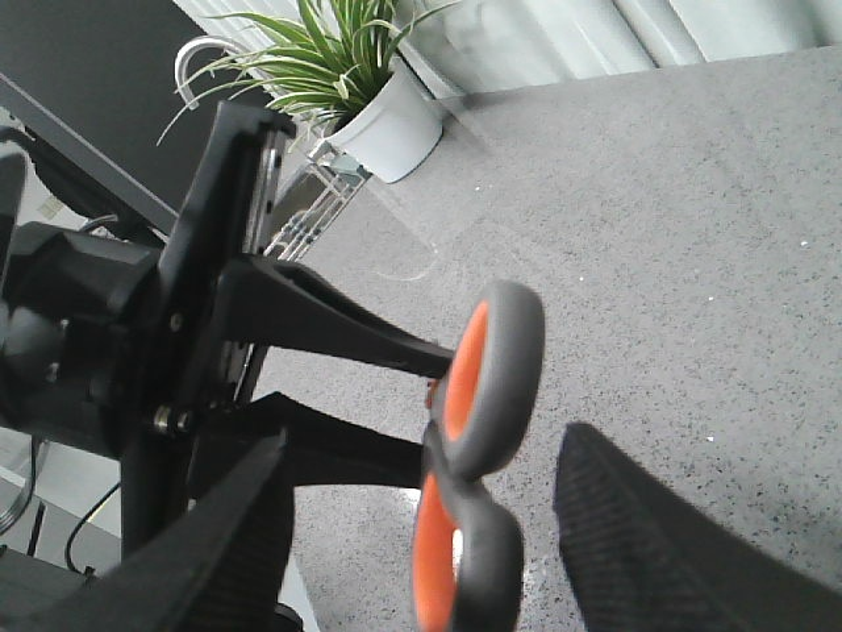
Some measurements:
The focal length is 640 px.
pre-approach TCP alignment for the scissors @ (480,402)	1.0 cm right and 1.2 cm up
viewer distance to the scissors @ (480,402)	11.9 cm
